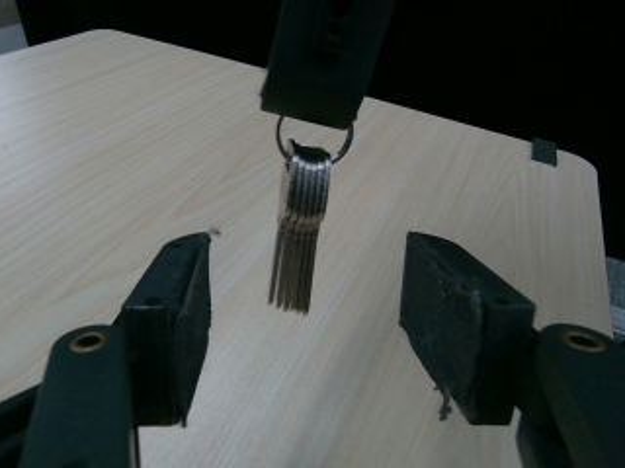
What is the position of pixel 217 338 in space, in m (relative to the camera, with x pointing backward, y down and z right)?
(-0.201, 0.051, -0.046)

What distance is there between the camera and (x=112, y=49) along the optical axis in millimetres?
511

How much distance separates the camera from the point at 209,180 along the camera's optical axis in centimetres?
30.8

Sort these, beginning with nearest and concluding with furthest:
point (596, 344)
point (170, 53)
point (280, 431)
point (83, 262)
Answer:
point (596, 344), point (280, 431), point (83, 262), point (170, 53)

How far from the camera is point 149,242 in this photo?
9.66 inches

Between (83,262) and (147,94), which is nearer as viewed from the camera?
(83,262)

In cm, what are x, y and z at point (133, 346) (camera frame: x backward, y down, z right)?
(-6.4, 1.8, -2.8)

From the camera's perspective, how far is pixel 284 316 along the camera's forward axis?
0.218 m

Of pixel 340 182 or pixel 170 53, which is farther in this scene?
pixel 170 53

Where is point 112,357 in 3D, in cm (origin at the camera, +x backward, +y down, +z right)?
(-5.9, 1.8, -2.9)

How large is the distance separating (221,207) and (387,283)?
0.393 feet

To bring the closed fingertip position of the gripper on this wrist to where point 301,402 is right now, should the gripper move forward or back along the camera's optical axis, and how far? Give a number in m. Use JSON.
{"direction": "forward", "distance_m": 0.070}

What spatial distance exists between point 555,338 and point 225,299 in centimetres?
17.4

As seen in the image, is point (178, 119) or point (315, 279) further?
point (178, 119)

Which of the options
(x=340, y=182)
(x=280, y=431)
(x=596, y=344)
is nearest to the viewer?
(x=596, y=344)

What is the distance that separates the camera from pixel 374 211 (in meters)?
0.305

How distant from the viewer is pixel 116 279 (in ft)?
0.718

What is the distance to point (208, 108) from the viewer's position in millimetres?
406

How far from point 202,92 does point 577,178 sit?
0.362 m

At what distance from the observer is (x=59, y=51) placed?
0.483 m

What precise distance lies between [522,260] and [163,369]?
26.9 cm

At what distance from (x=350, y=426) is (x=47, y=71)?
474mm

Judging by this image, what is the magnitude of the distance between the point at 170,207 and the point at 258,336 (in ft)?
0.390

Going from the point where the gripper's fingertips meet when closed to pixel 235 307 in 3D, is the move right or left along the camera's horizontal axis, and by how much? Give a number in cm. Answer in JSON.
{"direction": "left", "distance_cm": 4.0}

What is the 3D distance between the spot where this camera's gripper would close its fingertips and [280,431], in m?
0.096

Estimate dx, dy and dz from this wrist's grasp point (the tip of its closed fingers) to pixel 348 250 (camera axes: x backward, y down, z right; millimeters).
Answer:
(-155, 4, 22)

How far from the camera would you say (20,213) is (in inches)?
9.82
